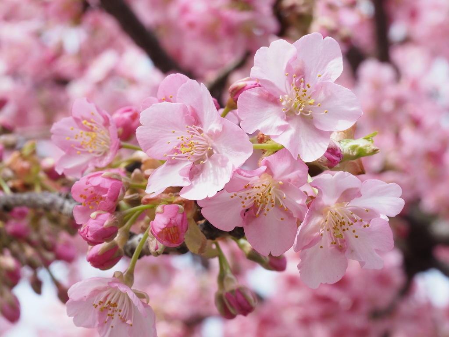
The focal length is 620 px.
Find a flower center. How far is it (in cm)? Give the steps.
Pixel: (262, 195)
Edges: (230, 195), (285, 195)
Size in pixels = 285 - 230 = 55 px
Actual size ~ 1.4 cm
Depth = focal length * actual size / size in pixels = 620 * 1.4 / 55 = 15.8 cm
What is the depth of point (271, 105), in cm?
16.6
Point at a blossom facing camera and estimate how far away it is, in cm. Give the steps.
Pixel: (298, 95)
Edges: (297, 156), (300, 38)
Size in pixels = sqrt((300 - 297)**2 + (156 - 38)**2) = 118 px
Actual size ~ 3.2 cm
Depth = focal length * actual size / size in pixels = 620 * 3.2 / 118 = 16.8 cm
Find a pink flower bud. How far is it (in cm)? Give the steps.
Pixel: (96, 194)
Edges: (73, 211), (120, 177)
Size in pixels = sqrt((120 - 73)**2 + (211 - 177)**2) = 58 px
Actual size ~ 1.6 cm
Depth = focal length * actual size / size in pixels = 620 * 1.6 / 58 = 17.1 cm
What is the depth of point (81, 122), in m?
0.203
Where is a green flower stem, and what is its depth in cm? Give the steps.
Pixel: (136, 253)
Edges: (129, 286), (143, 210)
Size in pixels = sqrt((143 - 129)**2 + (286 - 210)**2) = 77 px
Actual size ~ 2.1 cm
Depth = focal length * actual size / size in pixels = 620 * 2.1 / 77 = 16.9 cm
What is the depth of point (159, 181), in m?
0.160
